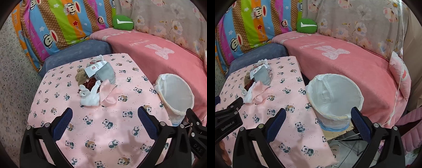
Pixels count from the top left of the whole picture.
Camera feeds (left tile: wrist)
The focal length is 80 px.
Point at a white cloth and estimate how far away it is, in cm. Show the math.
Pixel: (90, 97)
Edge pixels: (79, 93), (99, 93)
Span in the image = 99 − 79 = 20 px
Actual span ≈ 7.5 cm
Depth = focal length × actual span ÷ span in the image = 80 × 7.5 ÷ 20 = 30.0 cm
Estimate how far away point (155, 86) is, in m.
0.293
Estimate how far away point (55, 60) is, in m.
0.624
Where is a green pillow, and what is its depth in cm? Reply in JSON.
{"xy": [123, 22], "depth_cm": 93.4}
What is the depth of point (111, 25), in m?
1.028
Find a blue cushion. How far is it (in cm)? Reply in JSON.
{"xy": [77, 51], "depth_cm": 69.5}
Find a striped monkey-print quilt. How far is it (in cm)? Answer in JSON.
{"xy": [58, 25], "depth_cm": 58.5}
